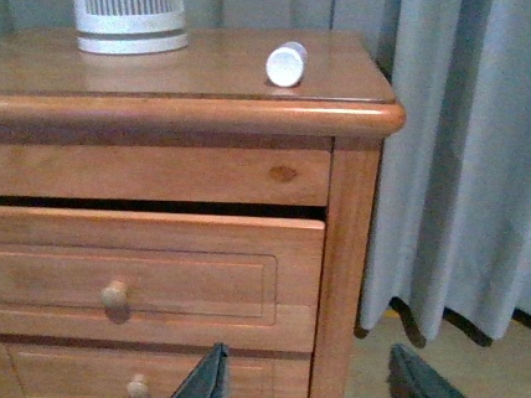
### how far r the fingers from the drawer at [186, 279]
37.7 cm.

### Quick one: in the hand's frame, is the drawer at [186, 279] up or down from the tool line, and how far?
Down: 18.8 cm.

